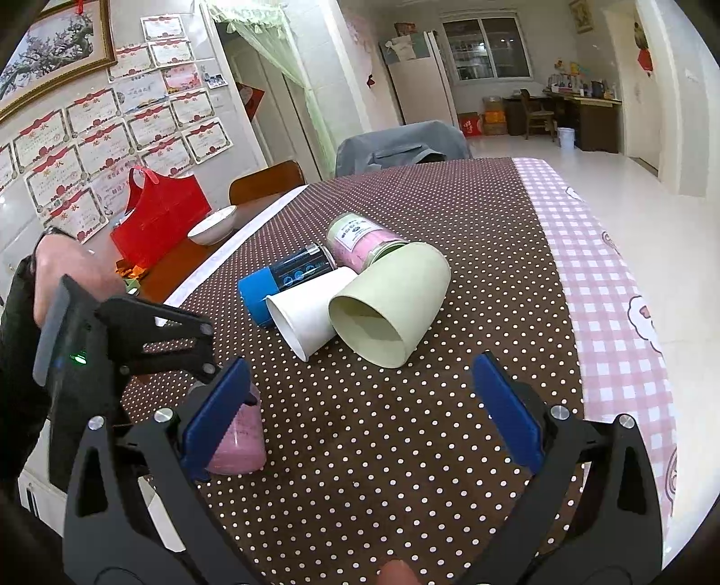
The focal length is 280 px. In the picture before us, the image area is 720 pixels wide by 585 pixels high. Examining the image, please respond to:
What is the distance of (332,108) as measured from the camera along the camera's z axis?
6.716 feet

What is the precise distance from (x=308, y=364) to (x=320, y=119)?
2321 mm

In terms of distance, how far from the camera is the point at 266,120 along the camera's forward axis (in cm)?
207.3

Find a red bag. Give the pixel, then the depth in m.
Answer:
(158, 216), 0.782 m

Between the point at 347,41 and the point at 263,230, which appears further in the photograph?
the point at 347,41

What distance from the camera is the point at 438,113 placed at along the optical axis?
3085 millimetres

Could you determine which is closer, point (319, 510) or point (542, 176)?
point (319, 510)

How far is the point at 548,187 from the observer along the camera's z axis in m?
0.399

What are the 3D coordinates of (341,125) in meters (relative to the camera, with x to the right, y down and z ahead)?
(-0.181, -1.311, 2.134)

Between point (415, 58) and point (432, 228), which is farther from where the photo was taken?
point (415, 58)

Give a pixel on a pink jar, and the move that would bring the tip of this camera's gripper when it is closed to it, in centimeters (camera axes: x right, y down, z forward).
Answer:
(360,239), offset (-0.3, -7.8, 16.3)

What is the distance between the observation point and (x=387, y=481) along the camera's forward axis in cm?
14.8

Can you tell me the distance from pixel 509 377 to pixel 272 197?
2.930 ft

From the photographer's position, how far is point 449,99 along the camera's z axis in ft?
9.540

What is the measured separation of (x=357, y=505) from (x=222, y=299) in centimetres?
36.8

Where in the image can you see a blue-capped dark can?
(288, 279)

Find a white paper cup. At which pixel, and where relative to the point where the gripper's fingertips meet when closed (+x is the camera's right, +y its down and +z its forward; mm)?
(306, 311), offset (-49, -8, 105)

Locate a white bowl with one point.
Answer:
(212,225)

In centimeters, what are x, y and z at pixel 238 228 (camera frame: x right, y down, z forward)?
(-34.1, -13.7, 70.6)

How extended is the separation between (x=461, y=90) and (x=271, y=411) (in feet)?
16.060

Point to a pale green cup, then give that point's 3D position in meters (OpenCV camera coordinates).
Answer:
[392, 304], at (0.021, 0.018, 0.191)

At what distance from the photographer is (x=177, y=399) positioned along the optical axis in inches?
9.90

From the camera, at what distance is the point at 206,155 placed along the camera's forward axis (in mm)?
1163
